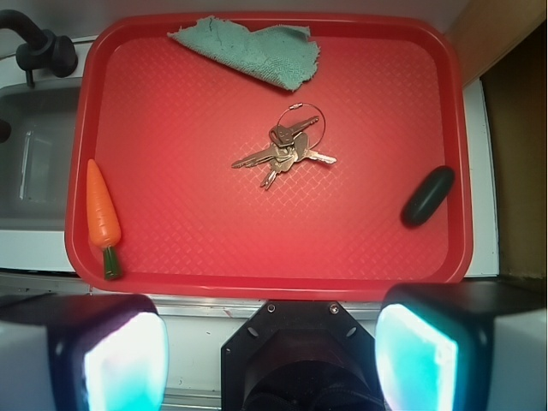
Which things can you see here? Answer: I can see a tray, a cloth, a bunch of keys on a ring, a carrot, a dark oblong object, and part of a sink with a black faucet.
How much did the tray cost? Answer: I can't tell what the tray cost from a photo.
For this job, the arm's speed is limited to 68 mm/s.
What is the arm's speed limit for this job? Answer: The arm's speed limit is 68 mm/s.
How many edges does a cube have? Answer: A cube has 12 edges.
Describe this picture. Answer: A red tray beside a sink holds a green cloth, a ring of keys, a carrot and a dark oblong object, with the gripper's fingers at the bottom of the view.
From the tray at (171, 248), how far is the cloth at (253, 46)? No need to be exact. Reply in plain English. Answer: The Euclidean distance from the tray at (171, 248) to the cloth at (253, 46) measures 9 in.
